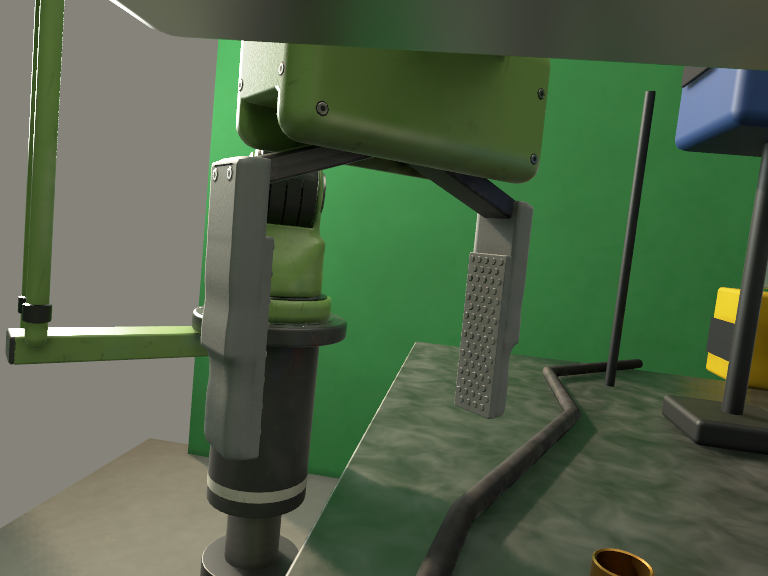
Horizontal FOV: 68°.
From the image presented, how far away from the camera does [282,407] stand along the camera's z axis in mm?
605

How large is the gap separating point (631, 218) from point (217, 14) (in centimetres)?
122.4

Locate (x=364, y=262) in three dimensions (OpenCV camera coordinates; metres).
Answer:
(-0.080, -0.105, 2.351)

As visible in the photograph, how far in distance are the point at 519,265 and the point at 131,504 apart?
7.177ft

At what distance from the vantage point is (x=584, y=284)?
2.230 meters

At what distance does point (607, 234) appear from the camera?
2204 mm

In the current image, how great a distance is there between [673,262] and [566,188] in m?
0.489

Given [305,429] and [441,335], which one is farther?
[441,335]

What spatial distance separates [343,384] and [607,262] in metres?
1.164

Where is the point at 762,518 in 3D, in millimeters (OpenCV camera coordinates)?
(409, 249, 620)

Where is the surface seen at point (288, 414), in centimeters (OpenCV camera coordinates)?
(-10.2, 13.5, 61.0)

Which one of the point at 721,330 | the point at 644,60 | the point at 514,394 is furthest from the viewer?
the point at 721,330

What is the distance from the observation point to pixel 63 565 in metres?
1.662

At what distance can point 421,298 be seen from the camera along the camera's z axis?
7.637ft

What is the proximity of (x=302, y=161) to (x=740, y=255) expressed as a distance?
238.5 centimetres

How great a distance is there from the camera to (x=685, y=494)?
0.664m

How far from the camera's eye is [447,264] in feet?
7.553

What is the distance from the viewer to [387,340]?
236.1 cm

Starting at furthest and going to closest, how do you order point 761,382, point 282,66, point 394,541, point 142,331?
point 761,382 > point 142,331 > point 394,541 > point 282,66

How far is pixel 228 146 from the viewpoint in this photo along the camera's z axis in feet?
7.874

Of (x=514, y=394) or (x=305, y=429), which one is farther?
(x=514, y=394)

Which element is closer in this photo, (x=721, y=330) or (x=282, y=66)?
(x=282, y=66)

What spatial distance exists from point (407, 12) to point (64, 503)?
7.822 ft
